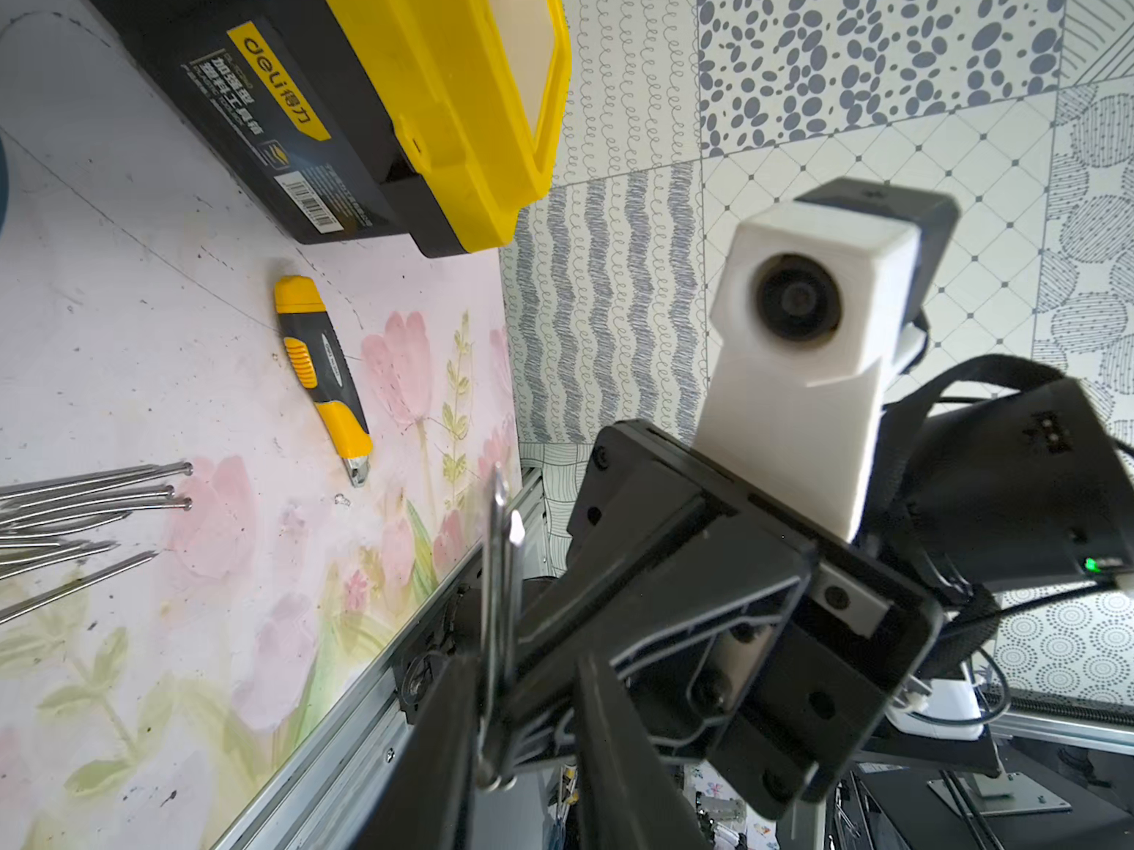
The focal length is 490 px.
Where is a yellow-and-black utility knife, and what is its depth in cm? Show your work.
Location: (327, 373)
Opposite edges: (286, 276), (363, 483)
Apparent size = sqrt((363 - 286)**2 + (483 - 276)**2) = 221 px
Physical size ~ 15.8 cm
Distance from the camera = focal length * physical size / apparent size = 490 * 15.8 / 221 = 35.0 cm
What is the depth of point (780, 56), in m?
0.57
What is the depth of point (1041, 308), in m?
0.54
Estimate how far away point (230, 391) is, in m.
0.29
